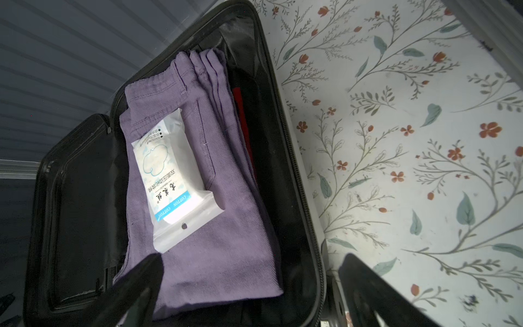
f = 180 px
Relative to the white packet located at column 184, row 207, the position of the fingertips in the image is lower.
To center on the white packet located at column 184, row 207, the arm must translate left.
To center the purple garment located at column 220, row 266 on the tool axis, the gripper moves 36 mm to the left and 121 mm down.
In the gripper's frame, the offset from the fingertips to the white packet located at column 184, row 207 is 84 mm to the left, 68 mm down and 122 mm forward.
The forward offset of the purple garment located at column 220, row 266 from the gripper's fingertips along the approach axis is 83 mm.
